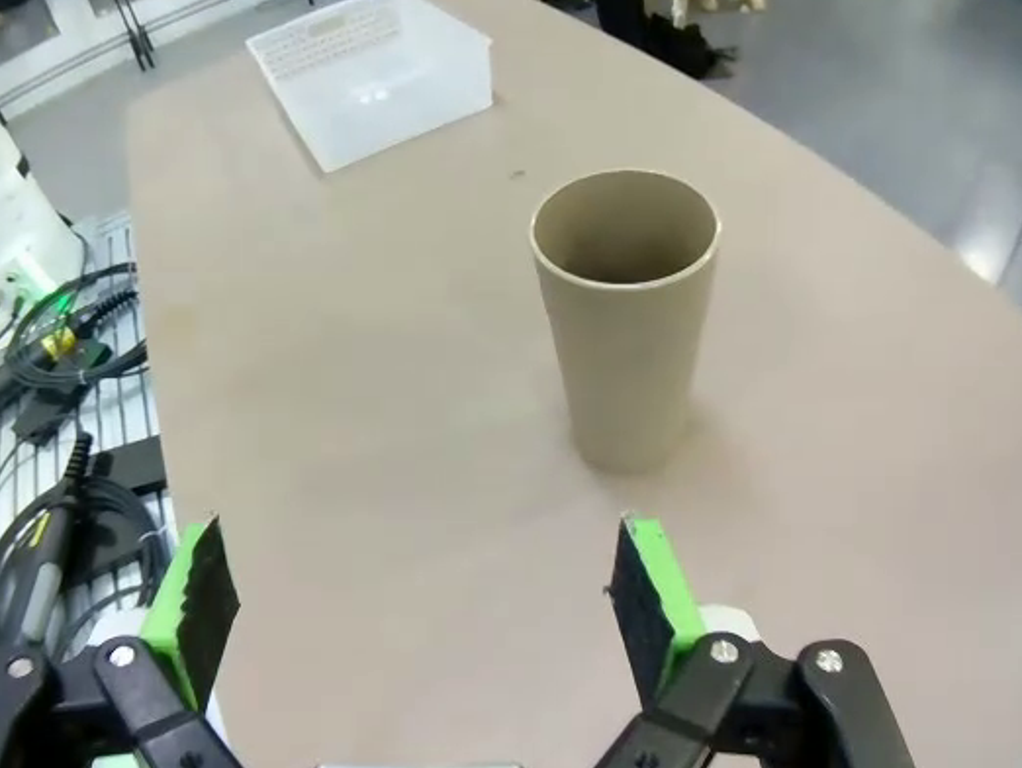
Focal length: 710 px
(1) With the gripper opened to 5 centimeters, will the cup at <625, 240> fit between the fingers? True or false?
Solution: False
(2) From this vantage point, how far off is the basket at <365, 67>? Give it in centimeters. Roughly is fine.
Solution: Close to 86 centimeters.
